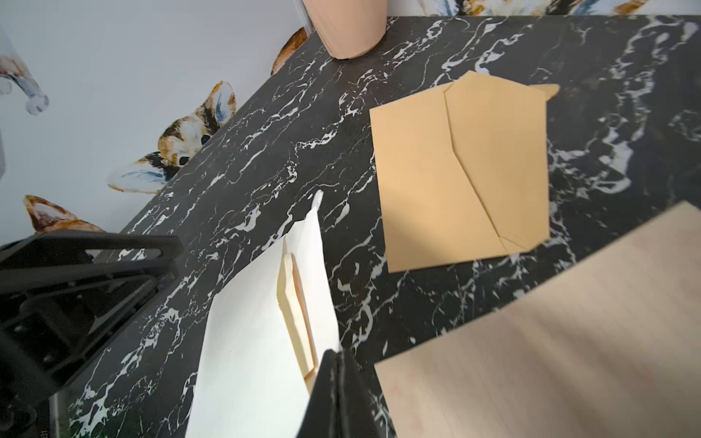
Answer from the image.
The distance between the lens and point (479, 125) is 26 cm.
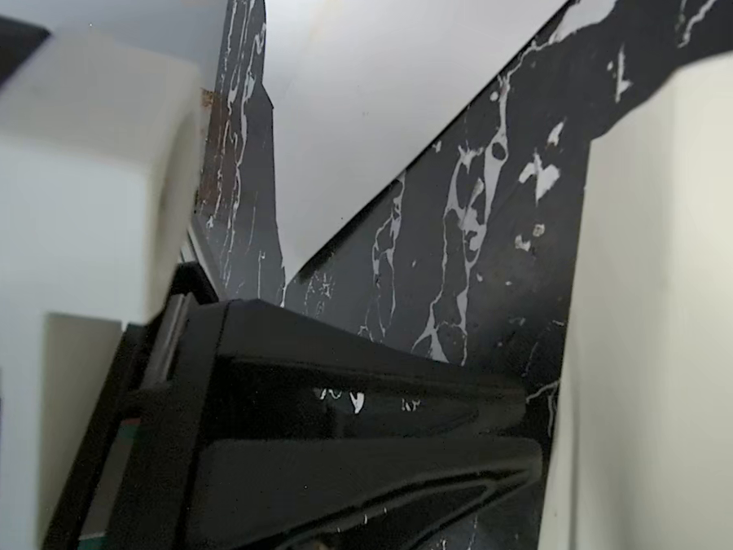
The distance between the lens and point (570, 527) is 13 cm.
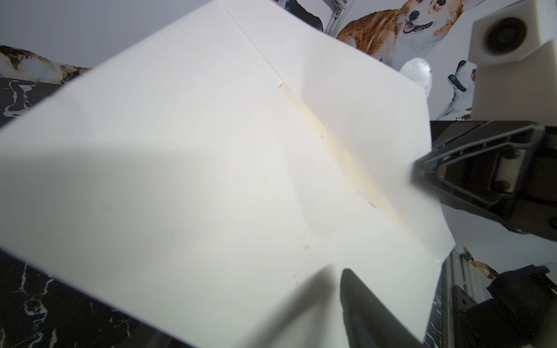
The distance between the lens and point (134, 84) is 6 cm.
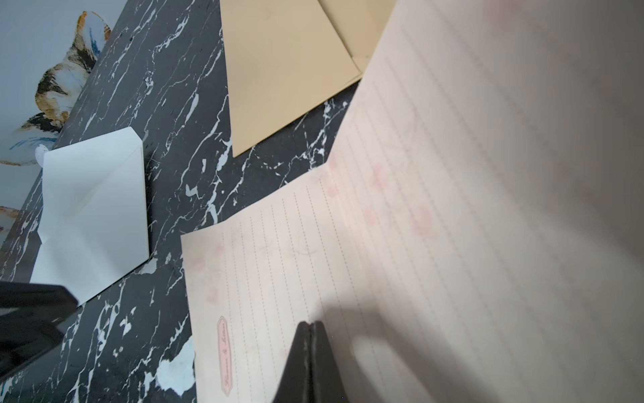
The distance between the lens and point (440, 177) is 6 cm.
